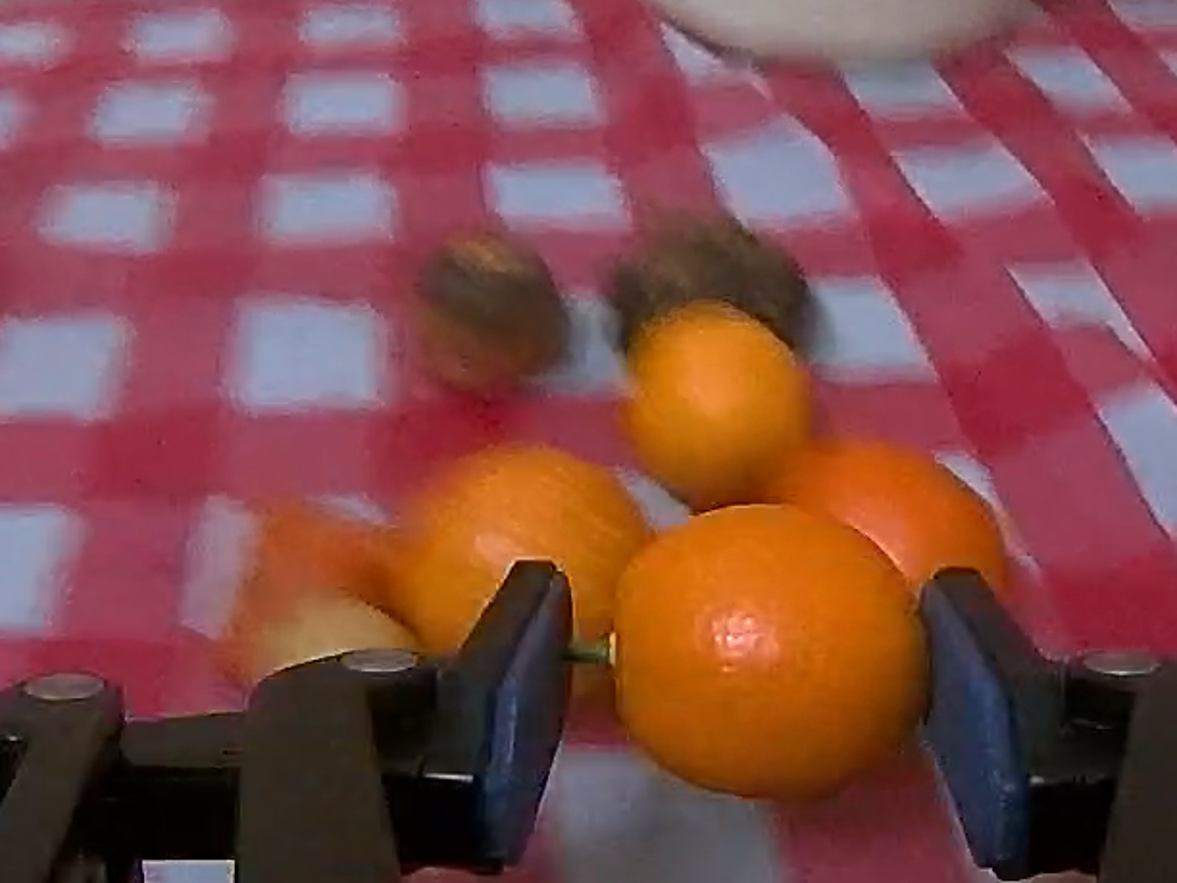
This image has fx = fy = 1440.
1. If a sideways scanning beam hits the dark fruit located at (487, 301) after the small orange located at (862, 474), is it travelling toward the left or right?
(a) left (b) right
a
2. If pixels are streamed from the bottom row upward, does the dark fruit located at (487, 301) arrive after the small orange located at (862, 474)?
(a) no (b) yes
b
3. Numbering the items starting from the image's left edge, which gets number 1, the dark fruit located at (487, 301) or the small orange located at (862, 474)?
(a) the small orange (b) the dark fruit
b
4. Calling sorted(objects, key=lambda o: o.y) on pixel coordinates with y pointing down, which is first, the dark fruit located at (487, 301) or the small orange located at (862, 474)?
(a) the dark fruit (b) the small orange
a
